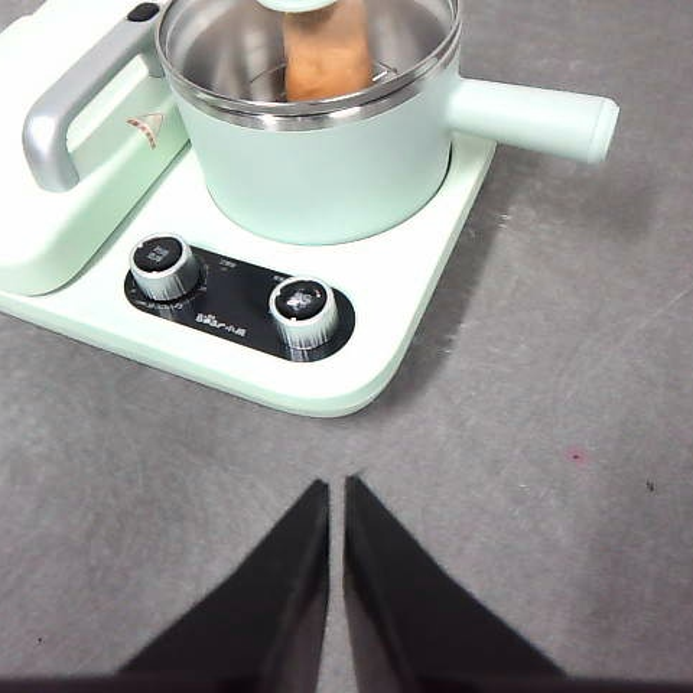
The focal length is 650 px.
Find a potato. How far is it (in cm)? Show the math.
Pixel: (325, 59)
Endpoints: (287, 54), (366, 45)
Size in the image = sqrt((366 - 287)^2 + (54 - 45)^2) = 80 px
Real size: about 4.1 cm
Distance from the camera = focal length * real size / size in the image = 650 * 4.1 / 80 = 33.3 cm
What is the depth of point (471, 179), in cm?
38.9
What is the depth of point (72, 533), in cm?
34.6
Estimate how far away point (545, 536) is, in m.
0.322
